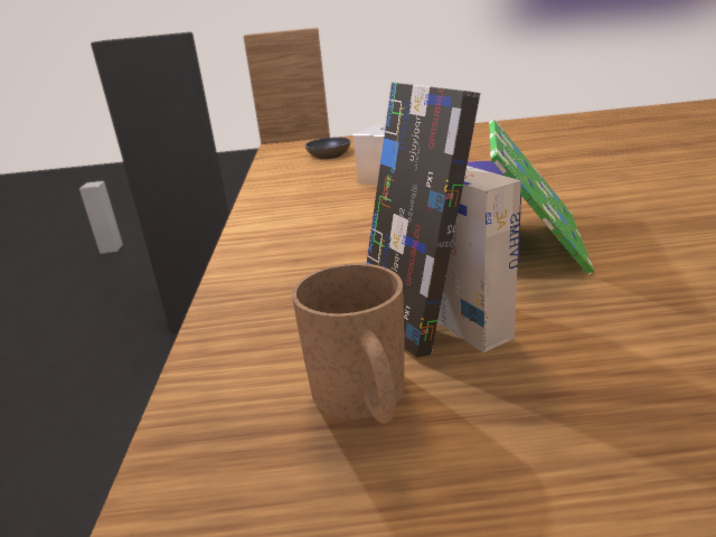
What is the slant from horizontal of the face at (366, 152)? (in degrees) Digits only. 90
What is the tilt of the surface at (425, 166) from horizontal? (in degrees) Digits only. 76
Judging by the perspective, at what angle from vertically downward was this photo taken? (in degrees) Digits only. 64
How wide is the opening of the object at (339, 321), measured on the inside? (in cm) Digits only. 6.8
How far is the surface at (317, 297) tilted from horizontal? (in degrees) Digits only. 89
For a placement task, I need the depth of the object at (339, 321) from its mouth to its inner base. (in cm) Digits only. 8.0
